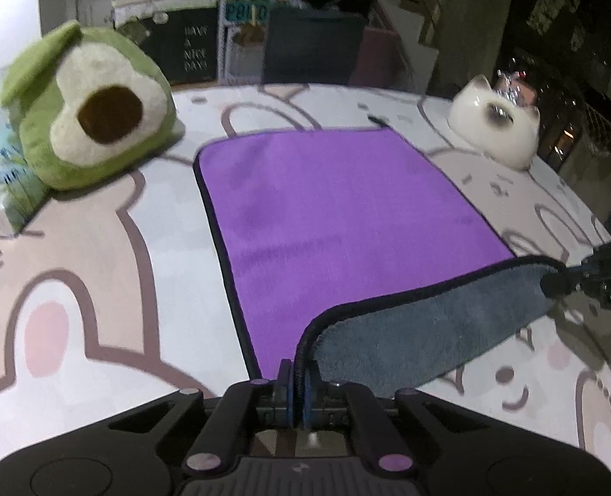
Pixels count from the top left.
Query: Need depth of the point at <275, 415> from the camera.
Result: About 9.1 centimeters.
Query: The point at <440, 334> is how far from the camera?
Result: Estimated at 19.6 centimeters.
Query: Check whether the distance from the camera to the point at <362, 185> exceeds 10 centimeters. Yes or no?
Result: yes
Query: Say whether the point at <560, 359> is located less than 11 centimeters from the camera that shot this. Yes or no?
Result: no
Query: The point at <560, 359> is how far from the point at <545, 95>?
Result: 286.3 centimeters or so.
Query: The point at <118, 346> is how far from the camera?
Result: About 18.2 centimeters from the camera.
